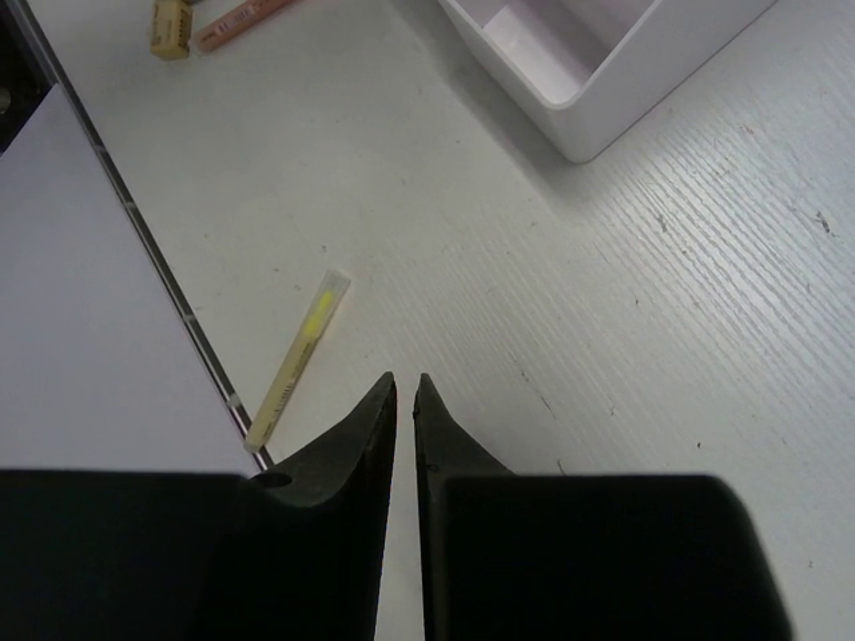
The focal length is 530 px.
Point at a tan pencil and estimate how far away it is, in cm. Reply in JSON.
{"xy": [295, 354], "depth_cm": 29.8}
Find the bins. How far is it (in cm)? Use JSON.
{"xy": [628, 80], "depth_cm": 19.2}
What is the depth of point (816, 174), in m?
0.214
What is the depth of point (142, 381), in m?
0.350
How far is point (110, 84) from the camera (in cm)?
36.7
